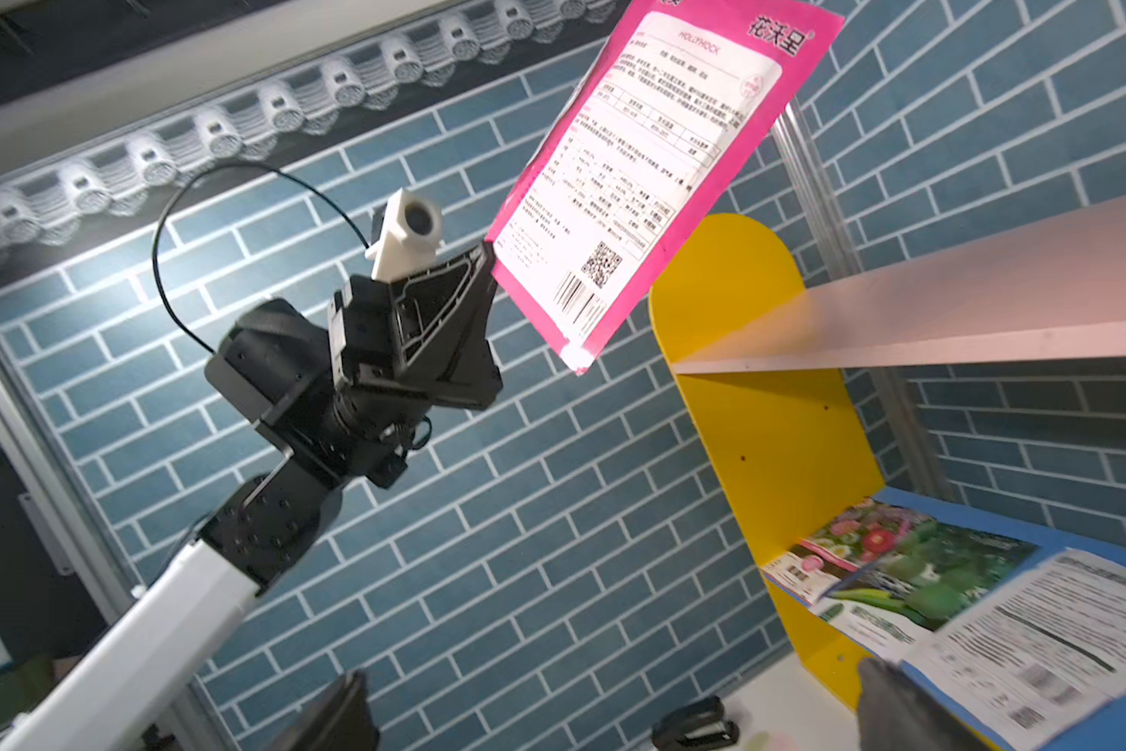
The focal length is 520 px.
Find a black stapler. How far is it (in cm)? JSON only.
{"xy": [694, 728], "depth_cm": 63.1}
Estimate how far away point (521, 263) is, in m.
0.28
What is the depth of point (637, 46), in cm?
26.3
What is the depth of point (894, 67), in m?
0.59
